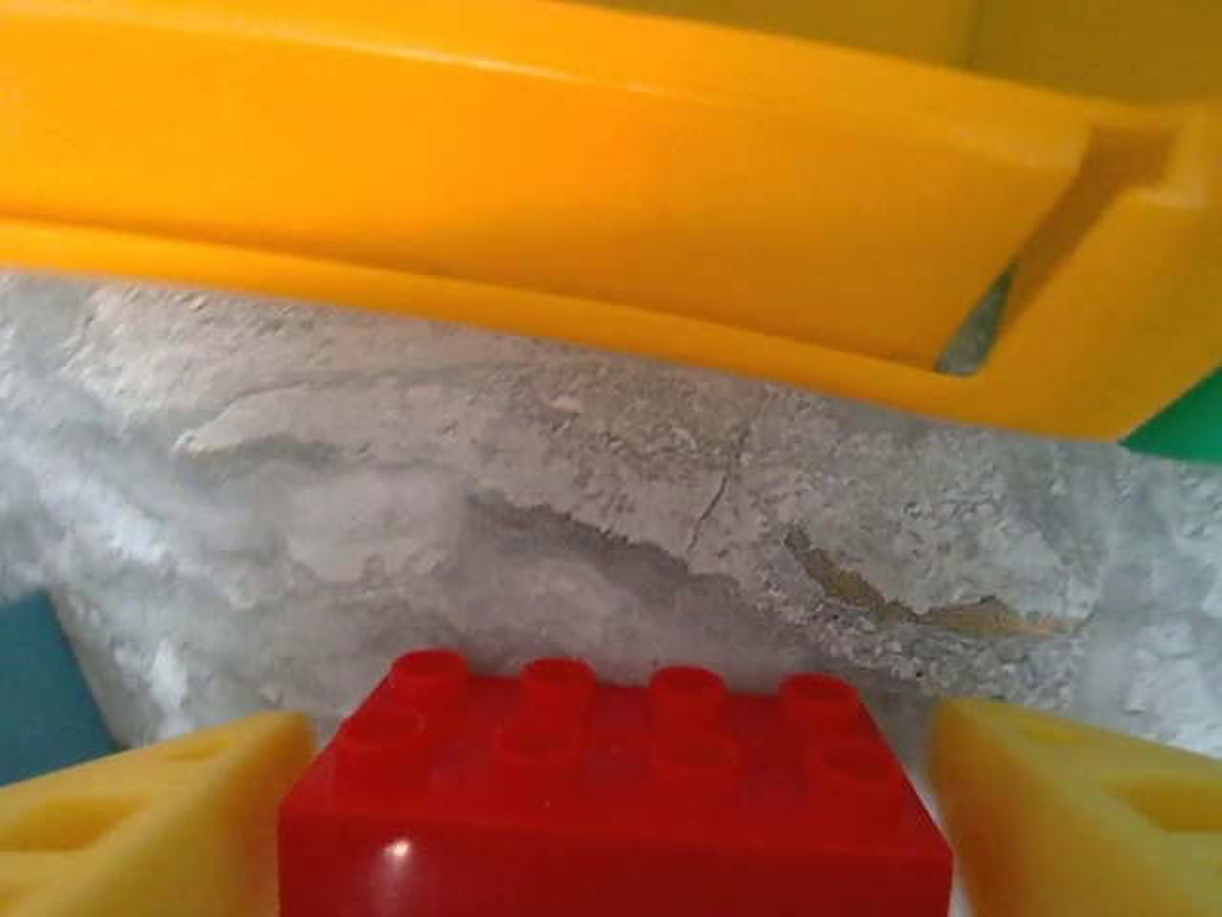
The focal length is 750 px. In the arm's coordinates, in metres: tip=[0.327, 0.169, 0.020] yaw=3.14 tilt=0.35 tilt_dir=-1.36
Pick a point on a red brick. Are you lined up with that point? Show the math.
Red brick: pixel (611, 755)
Spot straight below the gripper: (622, 741)
Gap right in the image: about 0.000 m
Gap up in the image: about 0.005 m
Image right, in the arm's axes = (cos(yaw), sin(yaw)) = (cos(3.14), sin(3.14)) = (-1.000, 0.002)
Image up, in the arm's axes = (-sin(yaw), cos(yaw)) = (-0.002, -1.000)
Move = gap right * image right + gap up * image up = 0.000 * (-1.000, 0.002) + 0.005 * (-0.002, -1.000) = (0.000, -0.005) m
New position = tip + move = (0.327, 0.169) + (0.000, -0.005) = (0.327, 0.164) m
Distance to move = sqrt(0.000^2 + (-0.005)^2) = 0.005 m
Lined up (within 0.02 m)? 0.005 < 0.02, so yes
